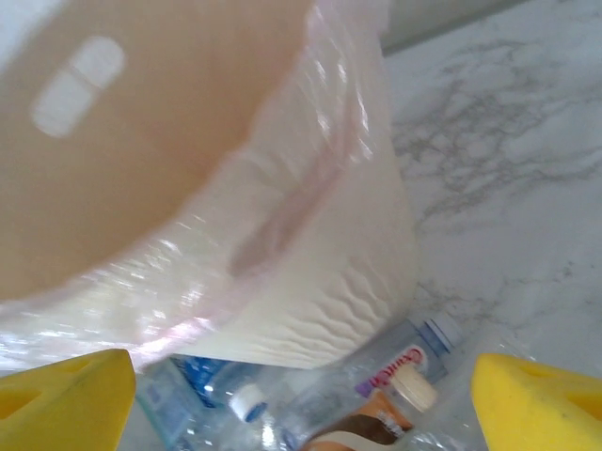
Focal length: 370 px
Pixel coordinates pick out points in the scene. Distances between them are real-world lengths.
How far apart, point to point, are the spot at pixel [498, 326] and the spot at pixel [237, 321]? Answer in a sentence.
A straight line from the spot at pixel [498, 326] to the spot at pixel [237, 321] would be 0.257 m long.
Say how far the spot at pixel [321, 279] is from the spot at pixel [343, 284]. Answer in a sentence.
Measured in 3D, the distance from the spot at pixel [321, 279] to the spot at pixel [343, 284] is 0.029 m.
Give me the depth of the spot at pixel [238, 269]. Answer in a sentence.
The range from the camera to the spot at pixel [238, 269] is 0.137 m.
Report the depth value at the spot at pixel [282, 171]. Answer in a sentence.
The spot at pixel [282, 171] appears at a camera distance of 0.122 m.
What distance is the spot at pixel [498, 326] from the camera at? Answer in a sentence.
Relative to the camera, the spot at pixel [498, 326] sits at a depth of 0.325 m.
